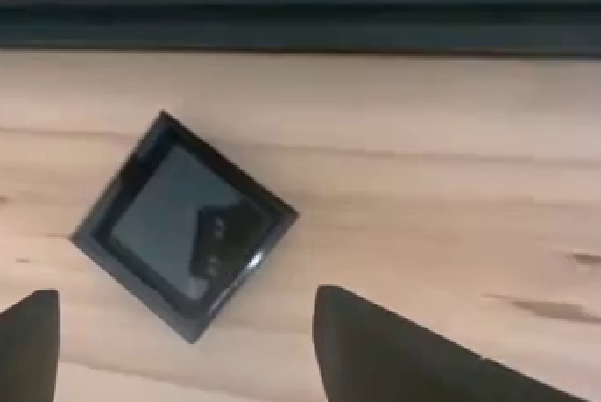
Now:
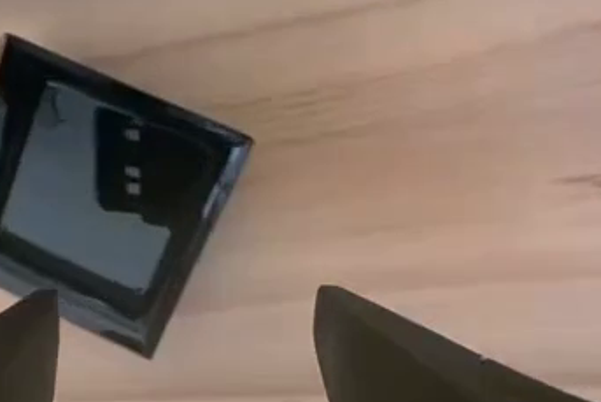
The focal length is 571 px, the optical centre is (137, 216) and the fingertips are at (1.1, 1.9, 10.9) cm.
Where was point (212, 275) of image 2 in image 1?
[245, 302]
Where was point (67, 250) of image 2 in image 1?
[151, 259]
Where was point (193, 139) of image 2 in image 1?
[259, 210]
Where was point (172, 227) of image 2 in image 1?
[227, 264]
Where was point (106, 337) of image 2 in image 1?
[167, 324]
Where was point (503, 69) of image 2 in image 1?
[469, 214]
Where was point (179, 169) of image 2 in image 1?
[243, 227]
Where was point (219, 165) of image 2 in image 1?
[269, 230]
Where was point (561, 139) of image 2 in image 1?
[492, 268]
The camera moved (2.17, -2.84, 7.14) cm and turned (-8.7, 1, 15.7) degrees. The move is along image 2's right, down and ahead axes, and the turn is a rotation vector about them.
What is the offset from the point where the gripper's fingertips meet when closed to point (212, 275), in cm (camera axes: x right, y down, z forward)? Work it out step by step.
In image 1: (245, 302)
Lens distortion: small
Without the rotation = (245, 302) rotated by (8.7, -1, -15.7) degrees = (241, 185)
Parallax in y = 185 - 275 = -90 px
Pixels from centre = 185 - 216 = -31 px
Depth = (focal length * move down - pixels from centre * move ahead) / parallax = (571 * (-2.84) - (-31) * 7.14) / (-90) = (-1621.64 - (-221.34)) / (-90) = -1400.3 / (-90) = 15.6 cm
Right of the camera = (x - centre x) * depth / focal length = (212 - 137) * 15.6 / 571 = 2.0 cm
Down from the camera = (y - centre y) * depth / focal length = (275 - 216) * 15.6 / 571 = 1.6 cm
From the fingertips = (right, down, depth) - fingertips = (2.0, 1.6, 15.6) - (1.1, 1.9, 10.9) = (0.9, -0.3, 4.7) cm
Between the fingers? no
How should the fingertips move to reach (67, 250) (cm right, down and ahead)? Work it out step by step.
In image 1: (151, 259)
Lens distortion: small
Without the rotation = (151, 259) rotated by (8.7, -1, -15.7) degrees = (140, 169)
Parallax in y = 169 - 250 = -81 px
Pixels from centre = 169 - 216 = -47 px
Depth = (focal length * move down - pixels from centre * move ahead) / parallax = (571 * (-2.84) - (-47) * 7.14) / (-81) = (-1621.64 - (-335.58)) / (-81) = -1286.06 / (-81) = 15.9 cm
Right of the camera = (x - centre x) * depth / focal length = (67 - 137) * 15.9 / 571 = -1.9 cm
Down from the camera = (y - centre y) * depth / focal length = (250 - 216) * 15.9 / 571 = 0.9 cm
From the fingertips = (right, down, depth) - fingertips = (-1.9, 0.9, 15.9) - (1.1, 1.9, 10.9) = (-3.0, -1.0, 5.0) cm
Between the fingers? no
